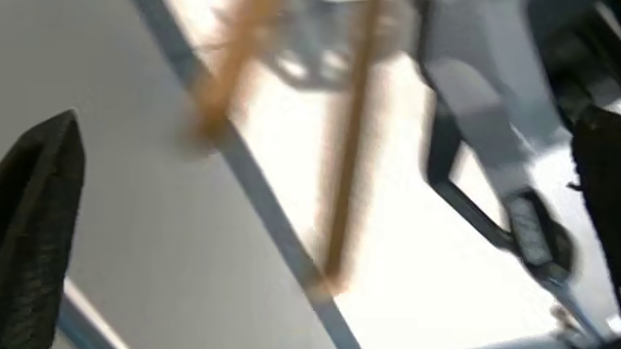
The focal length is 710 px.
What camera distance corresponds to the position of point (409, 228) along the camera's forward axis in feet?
3.382

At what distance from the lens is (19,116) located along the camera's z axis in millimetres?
505

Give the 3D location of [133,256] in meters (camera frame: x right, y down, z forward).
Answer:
(-0.153, 0.070, 0.600)

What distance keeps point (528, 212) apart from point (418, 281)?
0.694 metres

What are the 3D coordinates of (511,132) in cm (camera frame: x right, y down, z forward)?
(16.6, -3.5, 60.0)

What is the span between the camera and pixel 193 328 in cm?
66.3

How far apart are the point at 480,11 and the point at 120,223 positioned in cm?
33.6

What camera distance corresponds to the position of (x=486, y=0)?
53.6 cm

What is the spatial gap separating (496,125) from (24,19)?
39.2 cm

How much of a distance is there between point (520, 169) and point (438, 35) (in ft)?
0.472

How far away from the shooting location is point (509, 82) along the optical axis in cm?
57.4

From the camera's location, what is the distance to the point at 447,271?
3.547 ft

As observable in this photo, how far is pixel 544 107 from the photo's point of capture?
58.4 cm

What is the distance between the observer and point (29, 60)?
540 millimetres

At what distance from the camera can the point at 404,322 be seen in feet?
3.821

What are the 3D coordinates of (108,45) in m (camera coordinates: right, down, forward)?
(-0.193, -0.123, 0.664)

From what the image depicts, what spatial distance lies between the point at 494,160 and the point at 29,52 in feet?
1.295

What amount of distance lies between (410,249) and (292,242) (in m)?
0.182
